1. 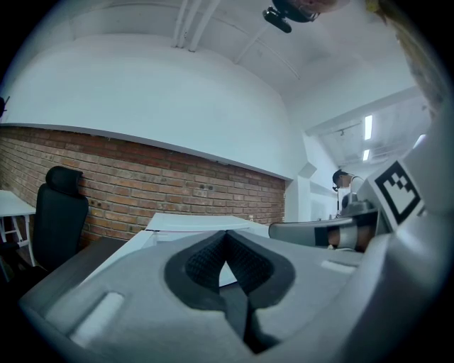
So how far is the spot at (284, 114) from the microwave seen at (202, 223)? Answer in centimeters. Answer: roughly 194.9 centimeters
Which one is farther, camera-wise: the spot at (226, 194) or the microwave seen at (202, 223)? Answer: the spot at (226, 194)
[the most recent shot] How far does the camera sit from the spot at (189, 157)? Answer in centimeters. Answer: roughly 81.2 centimeters
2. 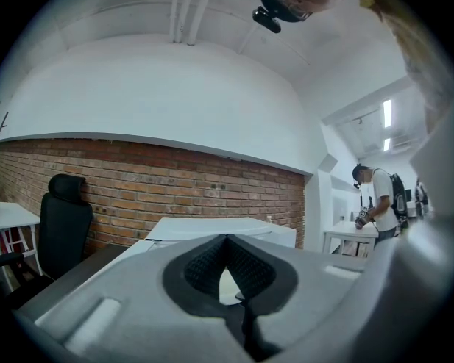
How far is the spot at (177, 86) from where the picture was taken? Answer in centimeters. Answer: roughly 65.5 centimeters
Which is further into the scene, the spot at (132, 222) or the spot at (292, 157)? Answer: the spot at (292, 157)
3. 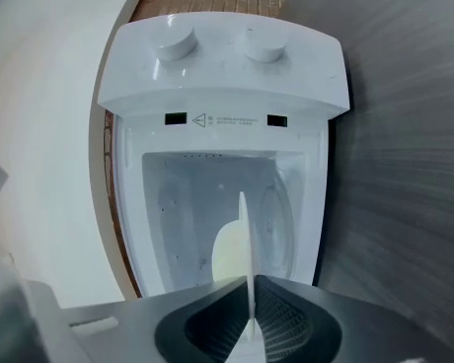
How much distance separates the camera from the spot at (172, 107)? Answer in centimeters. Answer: roughly 14.4 centimeters
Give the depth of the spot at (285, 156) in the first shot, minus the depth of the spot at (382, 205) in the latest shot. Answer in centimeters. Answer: 115.3 centimeters
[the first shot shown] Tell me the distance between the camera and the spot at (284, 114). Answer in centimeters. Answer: roughly 147.5 centimeters
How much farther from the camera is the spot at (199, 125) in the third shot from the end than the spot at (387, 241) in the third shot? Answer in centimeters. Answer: 67.3 centimeters
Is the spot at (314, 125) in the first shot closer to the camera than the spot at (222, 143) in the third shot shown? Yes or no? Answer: no
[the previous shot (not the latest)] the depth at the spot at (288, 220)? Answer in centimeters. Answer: roughly 103.3 centimeters
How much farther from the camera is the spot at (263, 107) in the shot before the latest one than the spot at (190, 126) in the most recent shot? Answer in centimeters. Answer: 79.7 centimeters
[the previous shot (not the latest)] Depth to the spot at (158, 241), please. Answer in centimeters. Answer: roughly 20.3 centimeters
